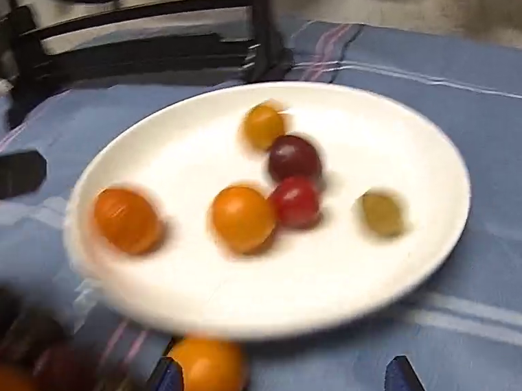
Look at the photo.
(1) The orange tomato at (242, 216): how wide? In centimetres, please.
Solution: 3.8 cm
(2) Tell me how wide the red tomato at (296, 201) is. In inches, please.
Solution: 1.0 in
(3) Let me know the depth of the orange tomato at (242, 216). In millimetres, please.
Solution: 230 mm
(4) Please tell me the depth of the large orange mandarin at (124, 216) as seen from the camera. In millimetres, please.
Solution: 229 mm
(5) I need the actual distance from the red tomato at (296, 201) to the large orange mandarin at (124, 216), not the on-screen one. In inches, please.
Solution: 3.9 in
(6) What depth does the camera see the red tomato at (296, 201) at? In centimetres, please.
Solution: 24.3 cm
